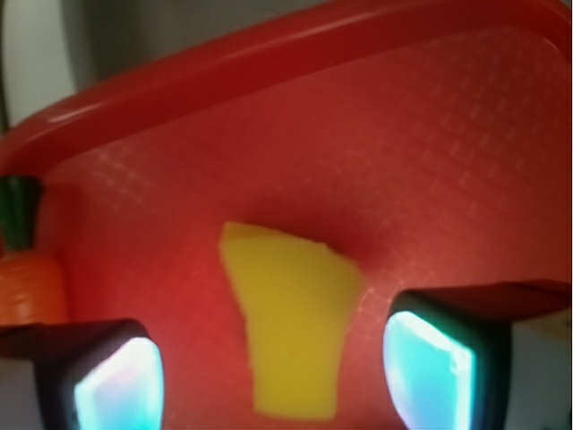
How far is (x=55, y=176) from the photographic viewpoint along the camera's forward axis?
0.14m

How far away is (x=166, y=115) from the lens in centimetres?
13.3

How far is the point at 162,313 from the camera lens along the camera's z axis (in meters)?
0.14

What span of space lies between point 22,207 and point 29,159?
0.02m

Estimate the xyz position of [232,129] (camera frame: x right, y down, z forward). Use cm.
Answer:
(-1.8, -4.1, 13.5)

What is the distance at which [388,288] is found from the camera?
5.25 inches

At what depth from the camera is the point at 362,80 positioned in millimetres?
132

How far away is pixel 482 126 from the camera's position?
0.13 metres

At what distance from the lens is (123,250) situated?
0.453 feet

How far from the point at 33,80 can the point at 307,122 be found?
0.15 m

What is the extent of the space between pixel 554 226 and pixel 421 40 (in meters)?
0.11

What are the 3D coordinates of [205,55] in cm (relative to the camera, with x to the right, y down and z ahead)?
(-2.8, -6.8, 11.9)

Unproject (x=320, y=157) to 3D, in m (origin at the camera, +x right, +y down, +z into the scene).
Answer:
(0.022, -0.028, 0.134)

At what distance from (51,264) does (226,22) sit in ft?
0.46

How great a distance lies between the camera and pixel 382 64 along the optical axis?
131 millimetres

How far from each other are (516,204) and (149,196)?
17.1cm

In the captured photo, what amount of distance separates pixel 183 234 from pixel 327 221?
0.217ft

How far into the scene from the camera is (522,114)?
0.13 m
